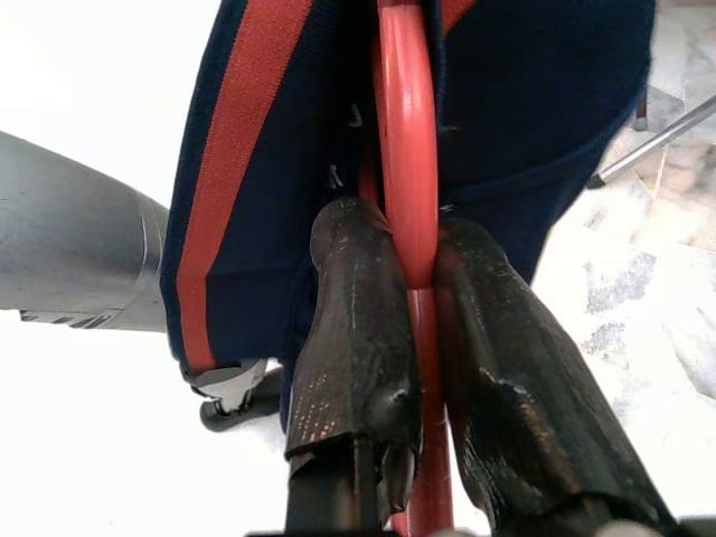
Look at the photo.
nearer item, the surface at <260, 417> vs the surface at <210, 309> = surface at <210, 309>
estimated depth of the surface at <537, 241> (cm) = 13.1
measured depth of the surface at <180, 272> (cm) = 14.8
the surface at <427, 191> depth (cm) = 7.7
